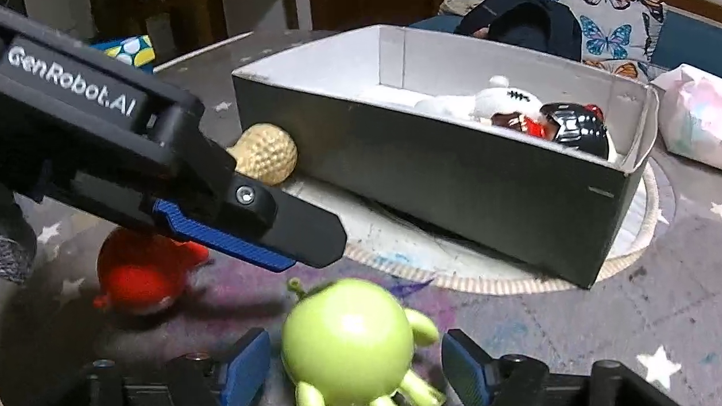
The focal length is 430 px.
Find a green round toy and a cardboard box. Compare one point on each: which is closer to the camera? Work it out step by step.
Green round toy: at (346, 359), depth ~ 12.2 cm
Cardboard box: at (469, 175), depth ~ 21.6 cm
Comparison: 12.2 < 21.6
Closer: green round toy
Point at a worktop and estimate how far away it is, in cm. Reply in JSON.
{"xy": [699, 296], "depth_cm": 18.7}
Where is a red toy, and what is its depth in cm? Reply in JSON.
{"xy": [145, 278], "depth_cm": 18.4}
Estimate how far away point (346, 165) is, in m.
0.273
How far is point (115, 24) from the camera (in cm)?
349.8
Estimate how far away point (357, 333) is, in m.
0.124
